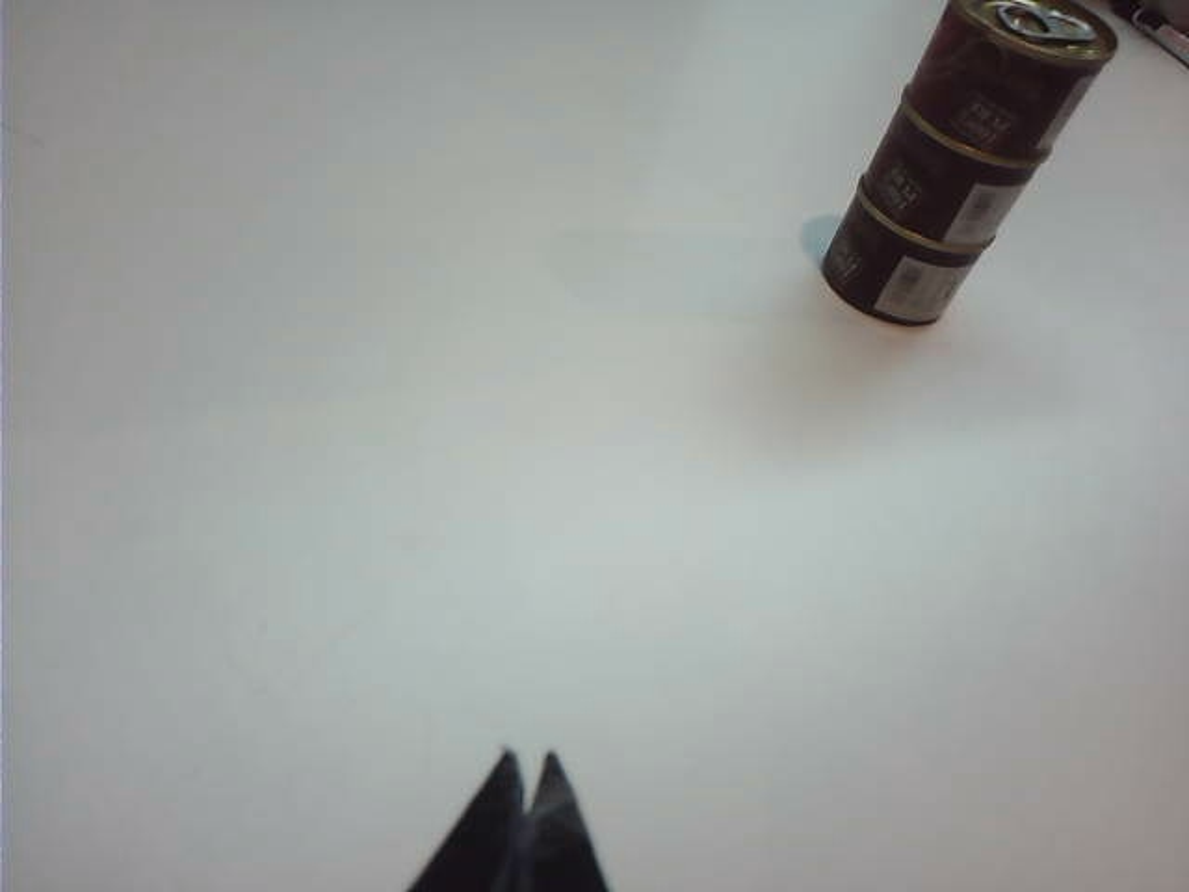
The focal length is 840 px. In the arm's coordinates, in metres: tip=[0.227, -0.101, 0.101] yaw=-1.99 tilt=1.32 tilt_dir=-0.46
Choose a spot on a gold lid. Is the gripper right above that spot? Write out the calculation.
Gold lid: at (1059, 32)
Where the gripper would land: below the image
Offset right in the image ~ 0.143 m
Offset up in the image ~ 0.238 m
Image right, in the arm's axes = (cos(yaw), sin(yaw)) = (cos(-1.99), sin(-1.99)) = (-0.407, -0.913)
Image up, in the arm's axes = (-sin(yaw), cos(yaw)) = (0.913, -0.407)
Move = offset right * image right + offset up * image up = 0.143 * (-0.407, -0.913) + 0.238 * (0.913, -0.407) = (0.159, -0.227) m
New position = tip + move = (0.227, -0.101) + (0.159, -0.227) = (0.386, -0.328) m
Length of the move = sqrt(0.159**2 + (-0.227)**2) = 0.277 m
Lined up (within 0.02 m)? 0.277 >= 0.02, so no
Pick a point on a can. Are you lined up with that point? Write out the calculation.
Can: at (894, 274)
Where the gripper would land: below the image
Offset right in the image ~ 0.123 m
Offset up in the image ~ 0.229 m
Image right, in the arm's axes = (cos(yaw), sin(yaw)) = (cos(-1.99), sin(-1.99)) = (-0.407, -0.913)
Image up, in the arm's axes = (-sin(yaw), cos(yaw)) = (0.913, -0.407)
Move = offset right * image right + offset up * image up = 0.123 * (-0.407, -0.913) + 0.229 * (0.913, -0.407) = (0.159, -0.206) m
New position = tip + move = (0.227, -0.101) + (0.159, -0.206) = (0.386, -0.307) m
Length of the move = sqrt(0.159**2 + (-0.206)**2) = 0.260 m
Lined up (within 0.02 m)? 0.260 >= 0.02, so no
